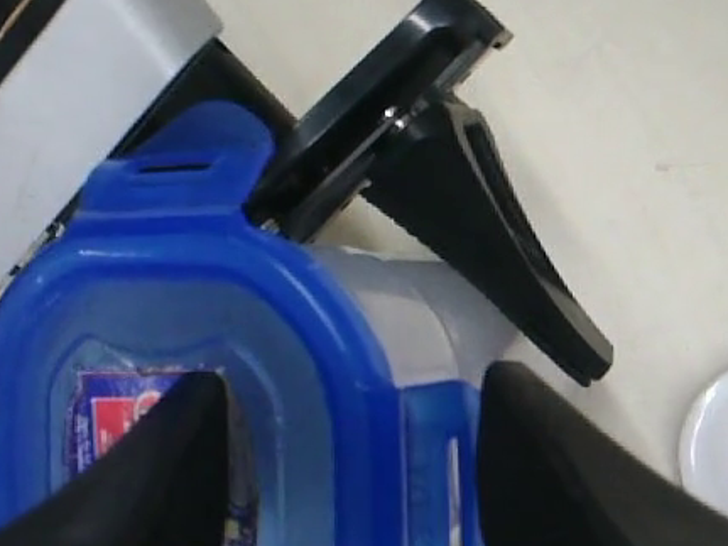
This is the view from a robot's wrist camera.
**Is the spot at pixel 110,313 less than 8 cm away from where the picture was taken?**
nope

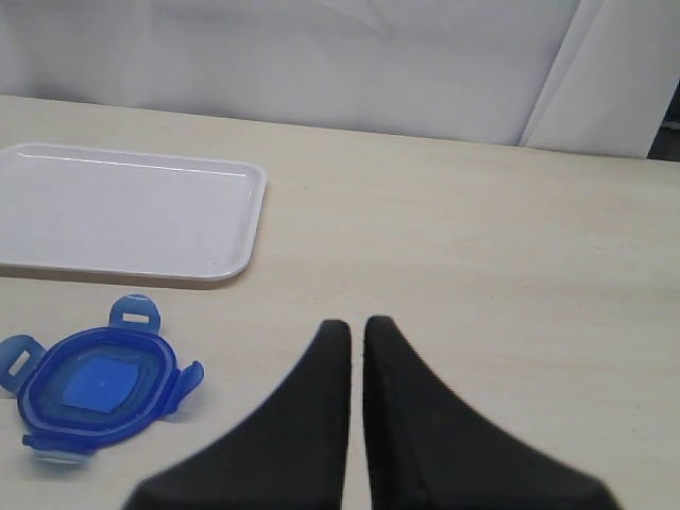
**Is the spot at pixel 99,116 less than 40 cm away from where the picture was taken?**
nope

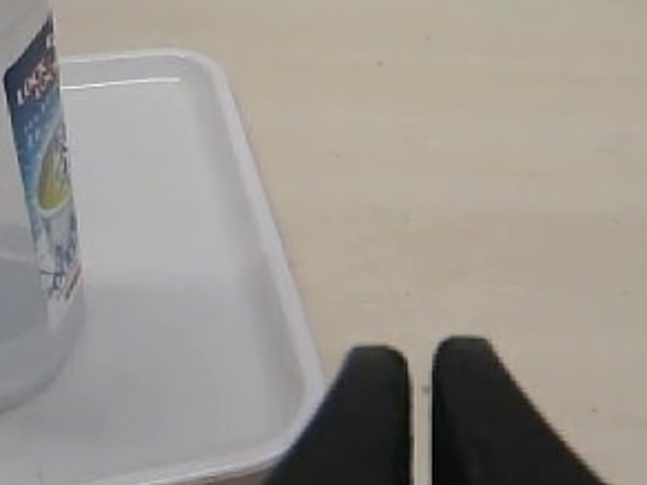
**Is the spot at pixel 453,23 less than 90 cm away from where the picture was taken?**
yep

